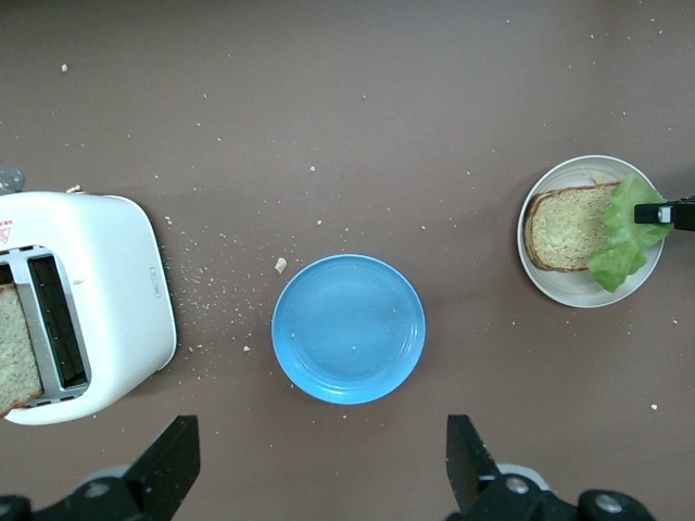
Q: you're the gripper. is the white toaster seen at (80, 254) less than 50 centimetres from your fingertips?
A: yes
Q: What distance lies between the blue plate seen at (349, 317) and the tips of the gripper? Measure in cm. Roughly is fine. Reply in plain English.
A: The gap is 39 centimetres.
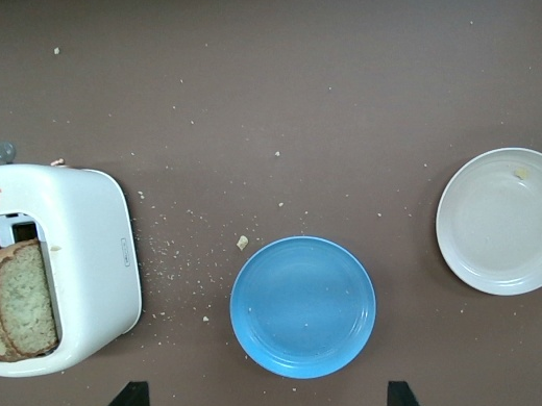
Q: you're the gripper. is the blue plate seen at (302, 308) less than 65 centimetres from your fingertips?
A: yes
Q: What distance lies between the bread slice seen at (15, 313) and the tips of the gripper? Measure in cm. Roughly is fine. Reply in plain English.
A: The gap is 32 centimetres.
